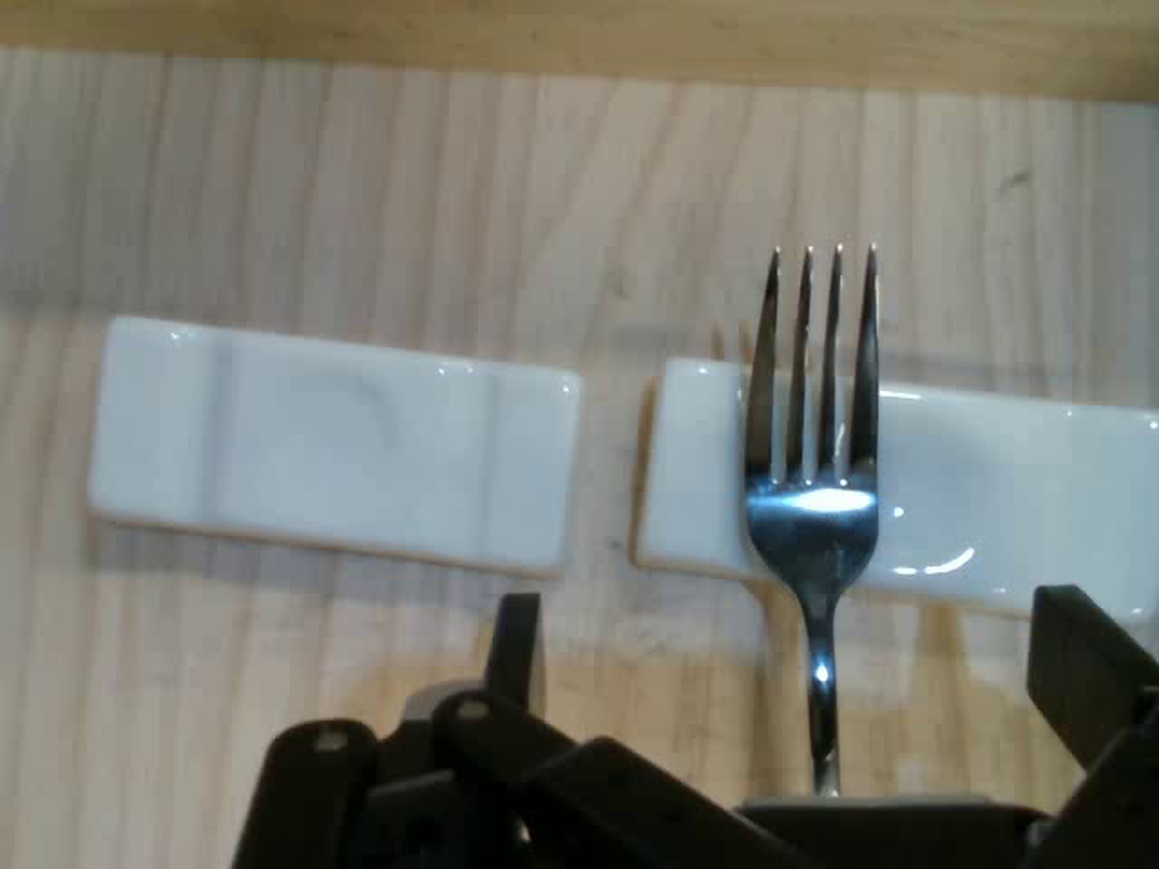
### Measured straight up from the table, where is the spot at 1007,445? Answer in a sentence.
It's 2.0 cm up.

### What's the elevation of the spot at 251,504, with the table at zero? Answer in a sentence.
It's 1.5 cm up.

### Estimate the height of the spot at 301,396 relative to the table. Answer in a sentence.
It's 1.9 cm up.

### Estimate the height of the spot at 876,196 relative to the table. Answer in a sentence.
It's 0.0 cm up.

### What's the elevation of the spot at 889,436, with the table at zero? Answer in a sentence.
It's 2.1 cm up.

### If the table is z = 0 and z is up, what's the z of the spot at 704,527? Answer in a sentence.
Its height is 1.7 cm.

